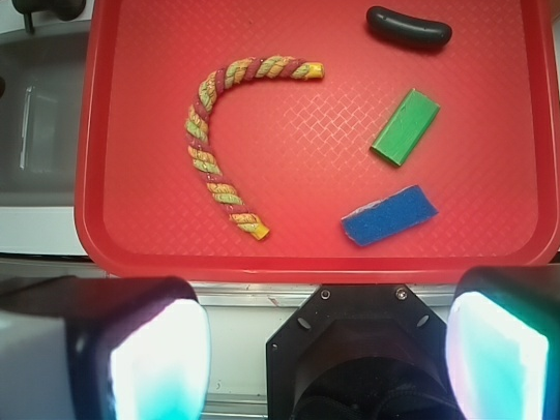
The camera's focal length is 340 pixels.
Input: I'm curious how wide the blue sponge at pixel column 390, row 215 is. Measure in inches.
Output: 1.1
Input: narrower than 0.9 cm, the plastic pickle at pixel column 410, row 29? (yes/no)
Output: no
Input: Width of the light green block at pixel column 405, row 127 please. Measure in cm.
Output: 3.1
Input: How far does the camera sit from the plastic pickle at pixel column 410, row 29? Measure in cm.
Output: 28.7
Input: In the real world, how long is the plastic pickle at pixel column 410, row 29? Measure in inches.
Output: 2.9
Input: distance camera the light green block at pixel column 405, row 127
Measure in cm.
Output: 28.0
